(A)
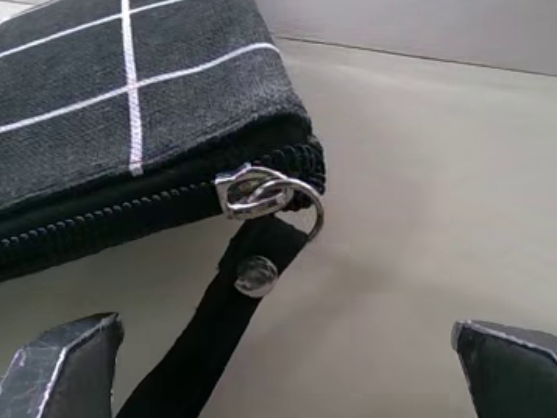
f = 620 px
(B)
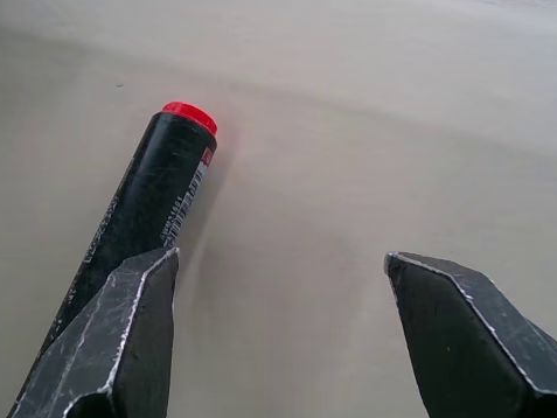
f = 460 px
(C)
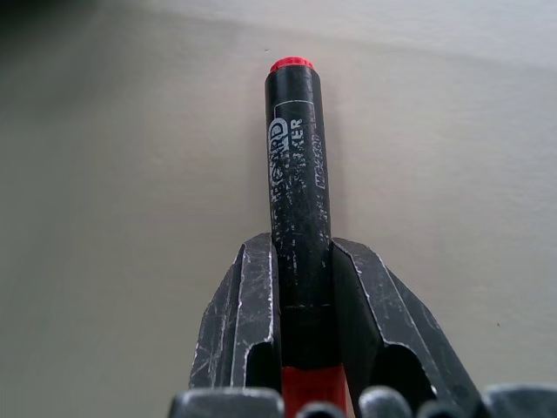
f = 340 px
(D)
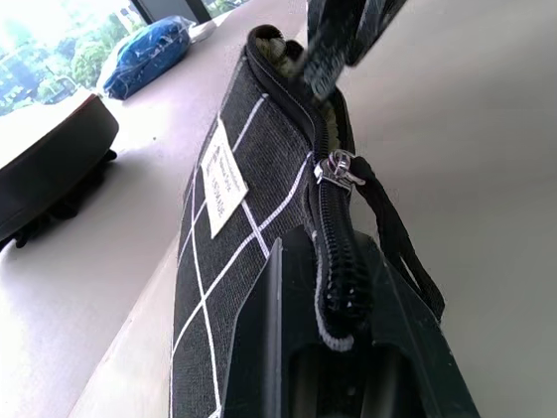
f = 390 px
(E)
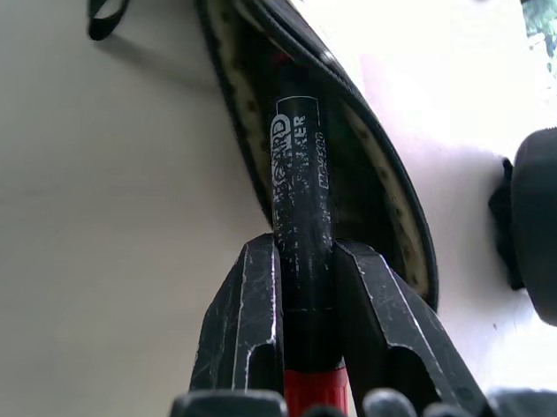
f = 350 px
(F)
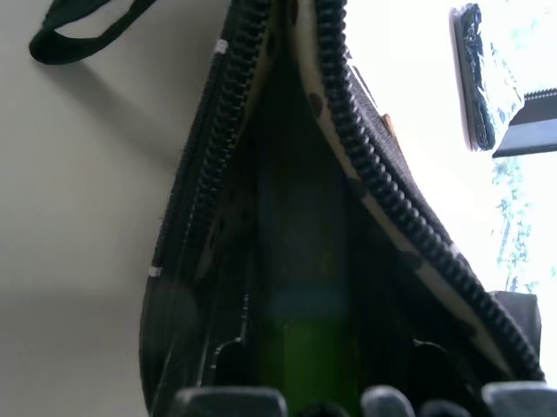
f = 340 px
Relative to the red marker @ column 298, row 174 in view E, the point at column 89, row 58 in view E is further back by 3 cm.
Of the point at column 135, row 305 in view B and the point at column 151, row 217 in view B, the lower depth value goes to the point at column 135, row 305 in view B.
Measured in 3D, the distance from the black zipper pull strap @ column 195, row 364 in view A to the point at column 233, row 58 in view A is 6 cm.
